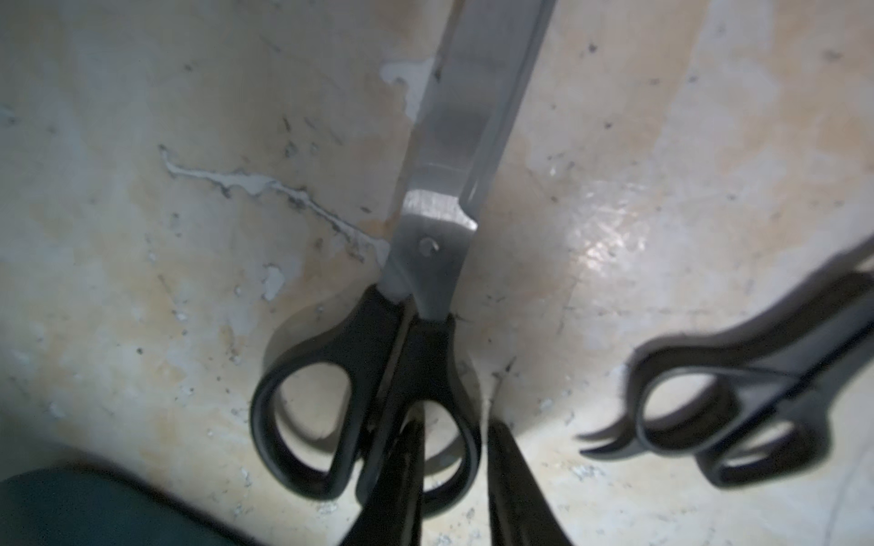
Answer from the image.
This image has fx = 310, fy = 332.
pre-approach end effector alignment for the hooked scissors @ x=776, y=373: 7.5 centimetres right, then 3.7 centimetres up
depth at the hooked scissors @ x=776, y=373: 6.9 centimetres
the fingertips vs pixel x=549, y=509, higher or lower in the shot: higher
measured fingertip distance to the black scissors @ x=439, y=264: 5.6 centimetres
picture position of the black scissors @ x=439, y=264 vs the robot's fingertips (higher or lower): higher
